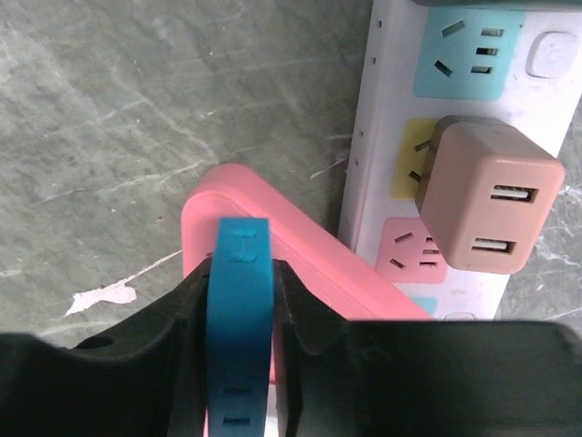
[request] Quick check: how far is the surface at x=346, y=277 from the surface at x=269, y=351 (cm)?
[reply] Roughly 5.8 centimetres in a straight line.
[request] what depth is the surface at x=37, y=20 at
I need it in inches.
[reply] The camera is 5.1 inches from the surface at x=37, y=20.
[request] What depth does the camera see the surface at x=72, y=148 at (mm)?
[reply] The camera is 153 millimetres from the surface at x=72, y=148.
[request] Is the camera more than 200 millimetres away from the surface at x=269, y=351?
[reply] no
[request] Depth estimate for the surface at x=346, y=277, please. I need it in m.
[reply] Roughly 0.150 metres.
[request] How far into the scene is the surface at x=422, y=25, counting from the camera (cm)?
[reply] Somewhere near 14.3 centimetres.
